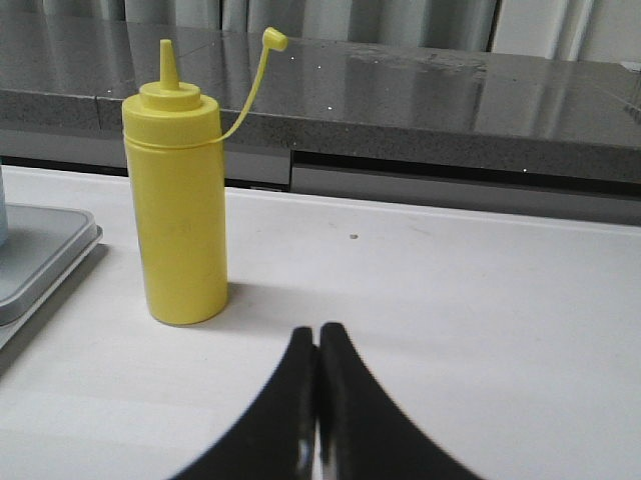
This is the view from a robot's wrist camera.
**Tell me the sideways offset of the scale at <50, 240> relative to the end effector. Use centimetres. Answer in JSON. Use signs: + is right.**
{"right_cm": -21.9}

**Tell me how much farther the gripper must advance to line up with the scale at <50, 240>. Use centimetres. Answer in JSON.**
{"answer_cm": 27.1}

